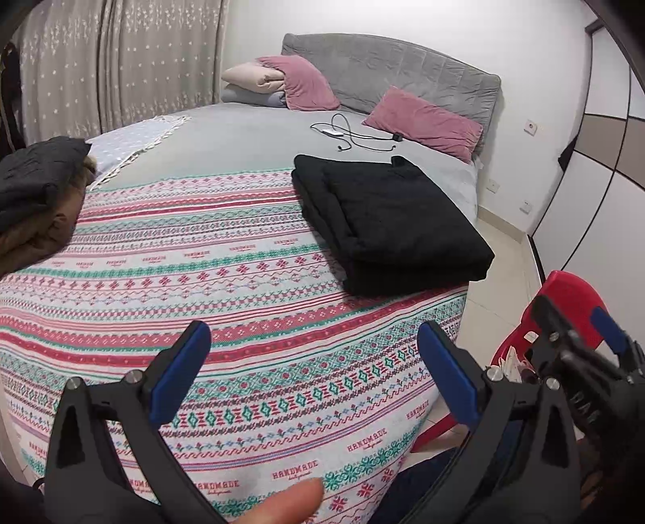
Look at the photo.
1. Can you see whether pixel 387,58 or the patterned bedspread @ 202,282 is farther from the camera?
pixel 387,58
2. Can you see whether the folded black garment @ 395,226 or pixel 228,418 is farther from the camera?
the folded black garment @ 395,226
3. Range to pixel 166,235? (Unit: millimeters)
373 mm
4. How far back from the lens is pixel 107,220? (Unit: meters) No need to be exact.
0.38 m
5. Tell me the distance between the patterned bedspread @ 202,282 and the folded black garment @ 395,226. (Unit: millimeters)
274 mm
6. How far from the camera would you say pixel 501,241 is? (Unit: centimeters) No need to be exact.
139 cm
